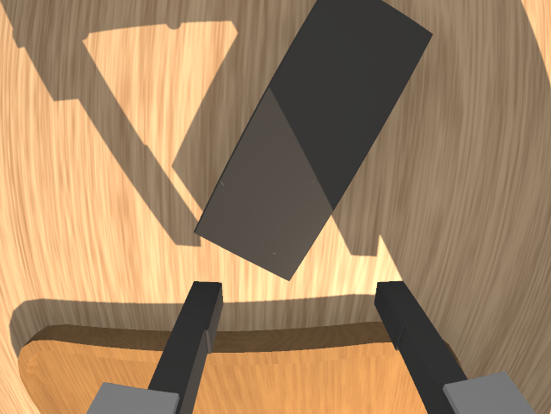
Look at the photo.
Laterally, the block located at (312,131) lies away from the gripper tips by 0.2 cm to the right.
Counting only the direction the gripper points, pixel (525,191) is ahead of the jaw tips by 1.2 cm.
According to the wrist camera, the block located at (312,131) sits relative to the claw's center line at 6.0 cm up.
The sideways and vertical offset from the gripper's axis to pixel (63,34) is 10.2 cm to the left and 10.7 cm up.
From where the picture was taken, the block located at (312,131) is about 10.1 cm away.
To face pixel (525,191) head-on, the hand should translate 10.5 cm to the right and 3.8 cm up.
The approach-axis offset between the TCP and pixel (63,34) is 2.0 cm.
